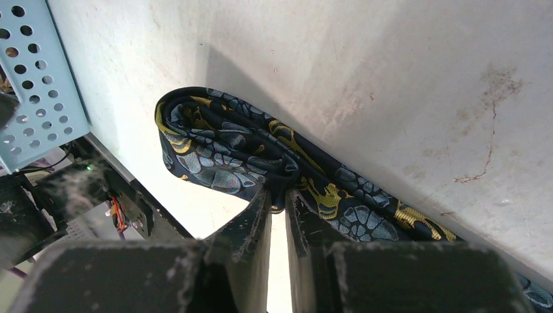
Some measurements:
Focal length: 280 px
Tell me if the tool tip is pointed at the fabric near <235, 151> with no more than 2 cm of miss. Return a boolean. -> false
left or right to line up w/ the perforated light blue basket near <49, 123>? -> left
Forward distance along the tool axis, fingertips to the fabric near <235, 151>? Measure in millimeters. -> approximately 6 mm
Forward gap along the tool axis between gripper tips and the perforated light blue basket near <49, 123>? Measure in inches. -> approximately 4.9 in
